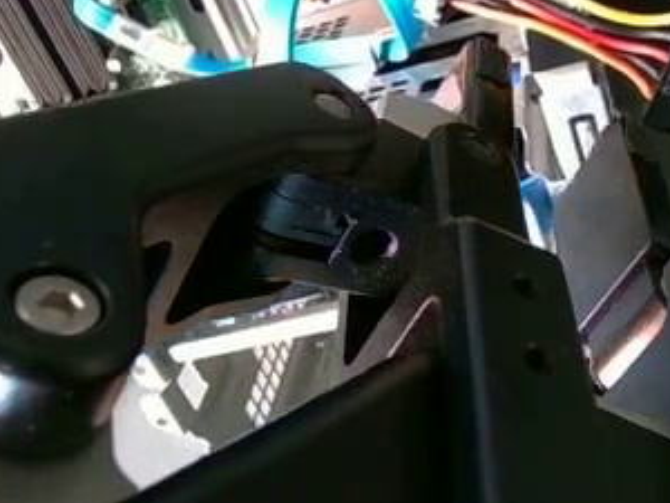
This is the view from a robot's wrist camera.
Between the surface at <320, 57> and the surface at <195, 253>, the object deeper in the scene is the surface at <320, 57>.
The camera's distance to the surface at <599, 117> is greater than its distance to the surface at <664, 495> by 91 millimetres.
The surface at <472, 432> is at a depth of 73 millimetres.
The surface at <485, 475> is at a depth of 68 millimetres.
